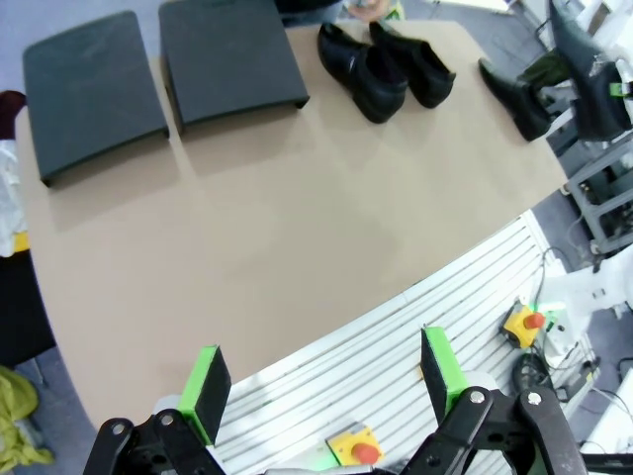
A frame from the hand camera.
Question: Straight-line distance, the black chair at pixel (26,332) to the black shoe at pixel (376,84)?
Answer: Estimated: 107.5 cm.

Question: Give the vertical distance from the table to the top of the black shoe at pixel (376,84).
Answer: Its top is 9.0 cm up.

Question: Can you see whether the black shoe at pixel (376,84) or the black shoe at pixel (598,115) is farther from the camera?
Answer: The black shoe at pixel (376,84) is deeper.

